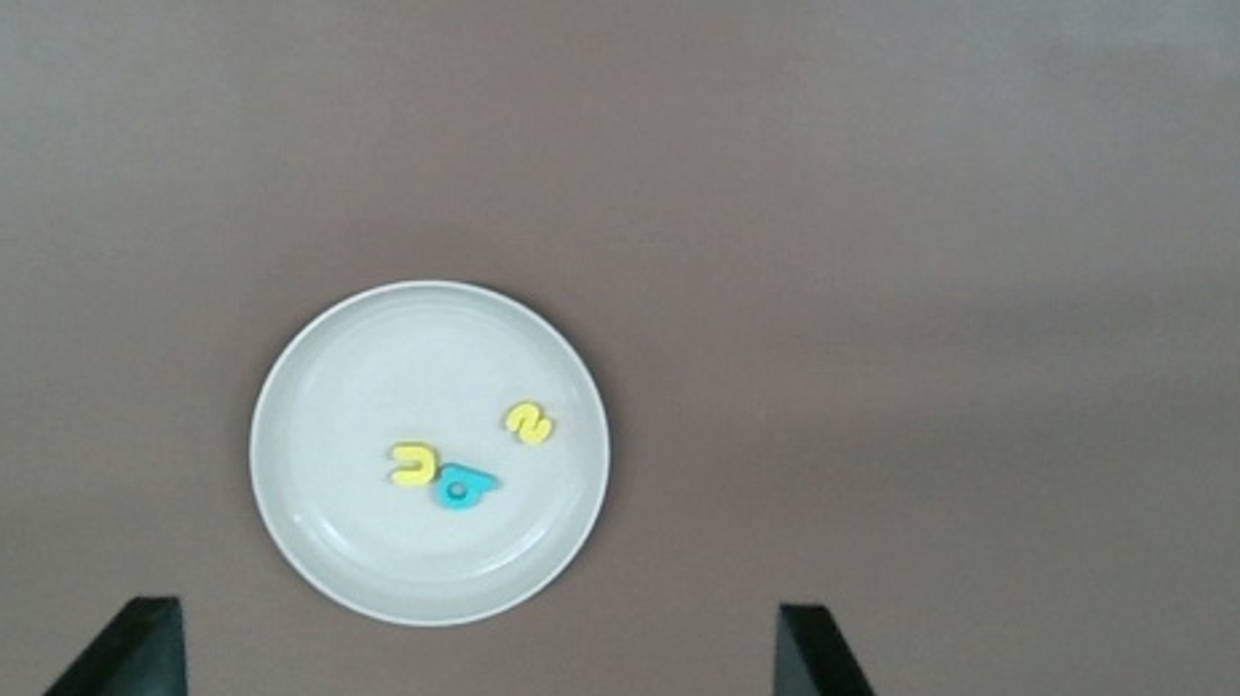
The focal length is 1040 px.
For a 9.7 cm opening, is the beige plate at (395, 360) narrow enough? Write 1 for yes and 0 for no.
0

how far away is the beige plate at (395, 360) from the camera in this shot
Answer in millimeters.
about 588 mm

